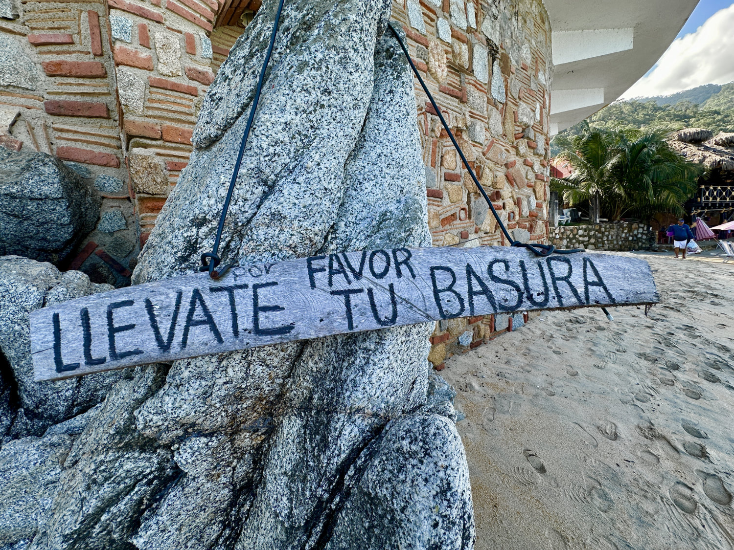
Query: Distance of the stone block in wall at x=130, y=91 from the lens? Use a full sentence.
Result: In this image, the depth of the stone block in wall at x=130, y=91 is roughly 1.317 m.
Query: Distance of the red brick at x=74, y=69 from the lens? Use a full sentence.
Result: In this image, the depth of the red brick at x=74, y=69 is roughly 1.377 m.
